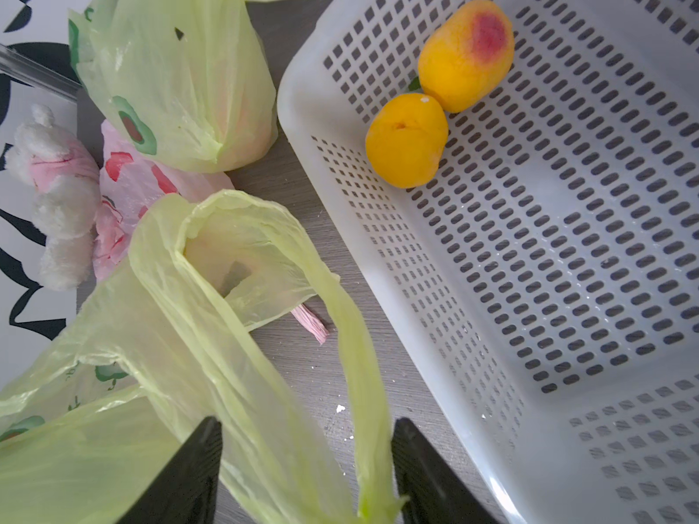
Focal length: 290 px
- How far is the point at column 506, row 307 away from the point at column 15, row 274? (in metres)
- 0.82 metres
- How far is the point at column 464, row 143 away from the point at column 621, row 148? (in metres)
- 0.10 metres
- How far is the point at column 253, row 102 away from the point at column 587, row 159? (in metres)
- 0.26 metres
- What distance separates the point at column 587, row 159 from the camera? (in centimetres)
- 25 centimetres
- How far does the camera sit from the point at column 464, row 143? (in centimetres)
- 28 centimetres
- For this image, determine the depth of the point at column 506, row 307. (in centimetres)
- 26 centimetres
